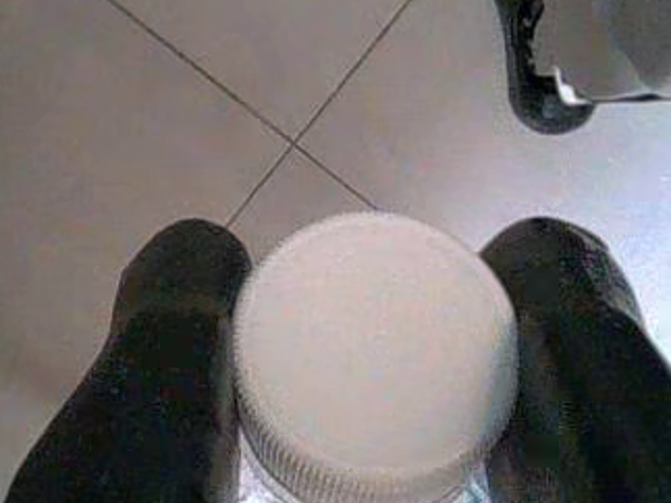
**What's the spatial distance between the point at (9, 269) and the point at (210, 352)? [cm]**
Around 63.4 cm.

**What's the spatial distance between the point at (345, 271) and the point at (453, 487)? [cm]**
Around 2.2 cm.

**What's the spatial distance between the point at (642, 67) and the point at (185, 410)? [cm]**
Around 21.3 cm.

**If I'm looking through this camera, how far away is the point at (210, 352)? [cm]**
Around 7.3 cm.

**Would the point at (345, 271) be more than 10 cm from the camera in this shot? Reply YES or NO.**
NO.

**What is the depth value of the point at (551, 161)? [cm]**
Around 61.3 cm.

